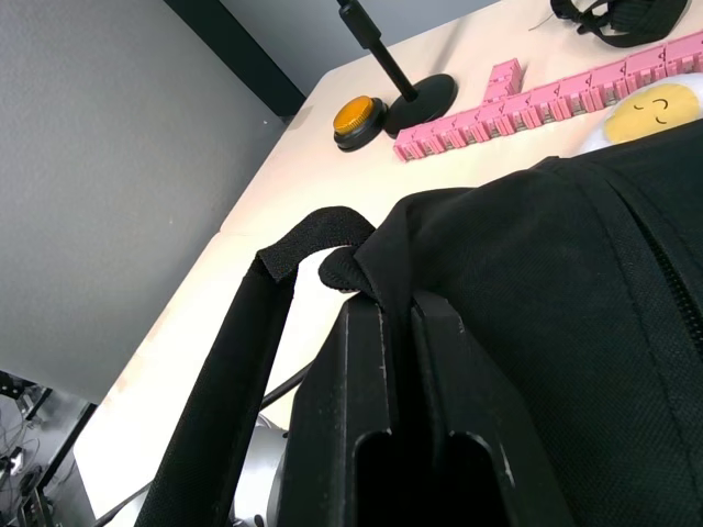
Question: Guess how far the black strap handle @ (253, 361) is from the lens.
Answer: 9 centimetres.

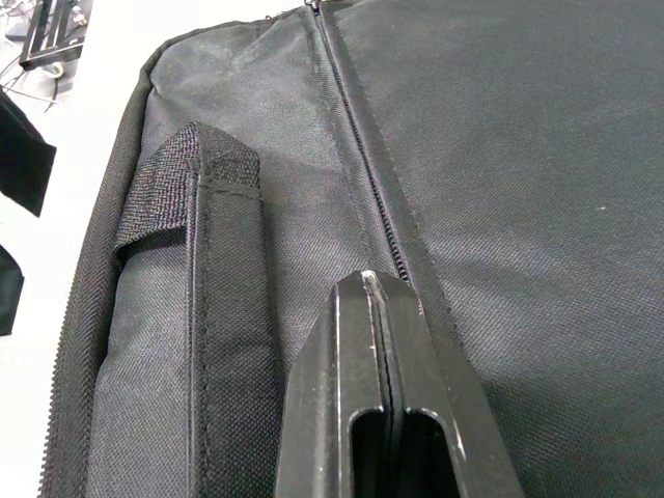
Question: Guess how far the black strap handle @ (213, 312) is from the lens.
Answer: 9 centimetres.

